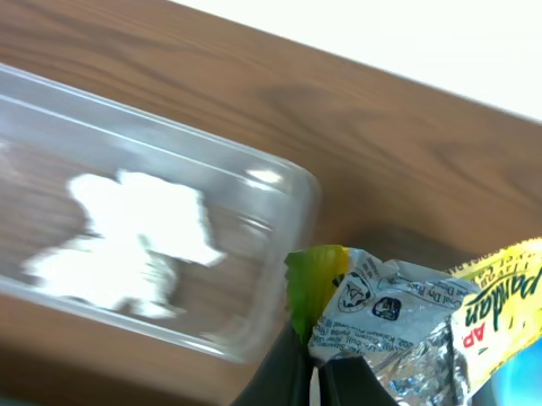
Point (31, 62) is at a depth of 40 centimeters.
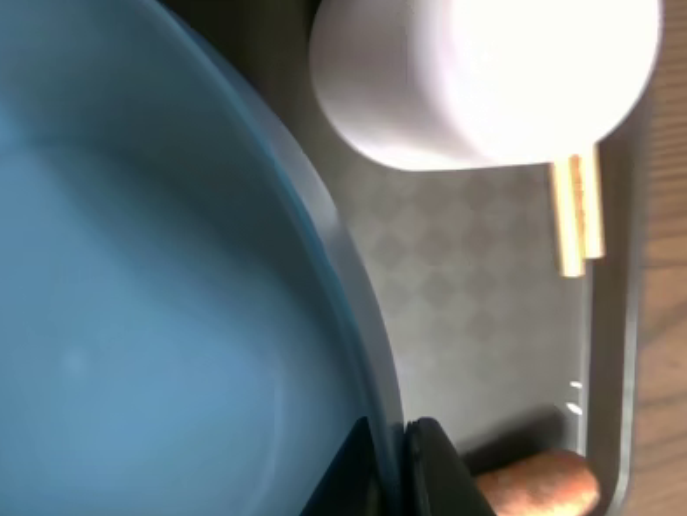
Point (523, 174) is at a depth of 21 centimeters.
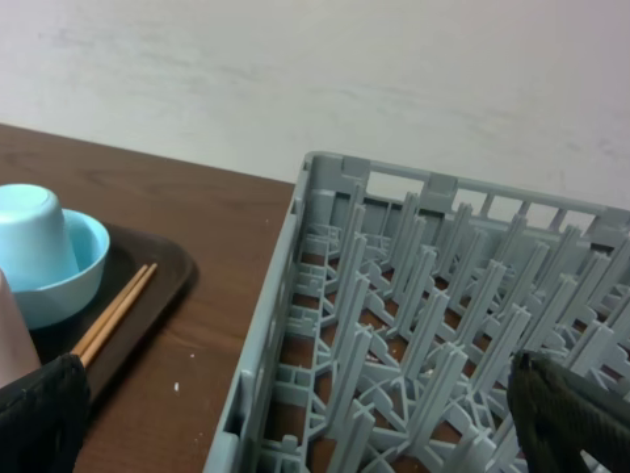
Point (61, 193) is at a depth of 48 centimeters.
